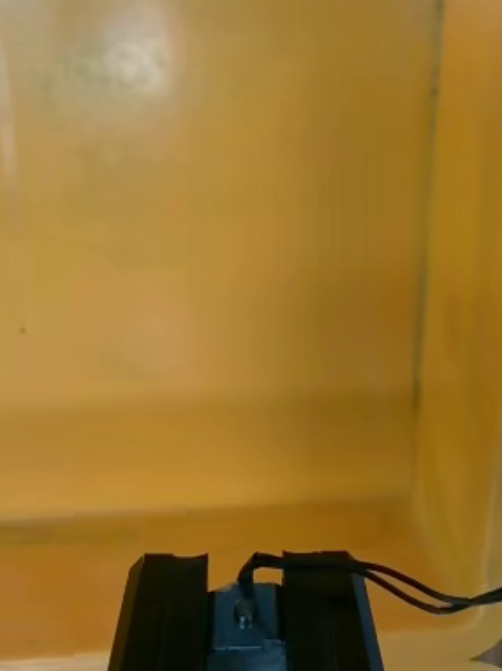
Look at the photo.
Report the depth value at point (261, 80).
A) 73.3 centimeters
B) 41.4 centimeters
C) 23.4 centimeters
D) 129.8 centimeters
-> C)
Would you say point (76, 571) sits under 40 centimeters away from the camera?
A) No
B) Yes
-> B)
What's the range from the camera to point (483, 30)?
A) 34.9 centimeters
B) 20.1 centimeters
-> B)
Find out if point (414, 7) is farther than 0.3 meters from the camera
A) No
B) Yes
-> A)
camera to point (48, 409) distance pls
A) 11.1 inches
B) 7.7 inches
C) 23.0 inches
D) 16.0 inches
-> A)
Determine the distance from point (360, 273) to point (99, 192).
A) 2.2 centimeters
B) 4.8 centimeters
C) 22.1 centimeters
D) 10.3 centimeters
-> D)
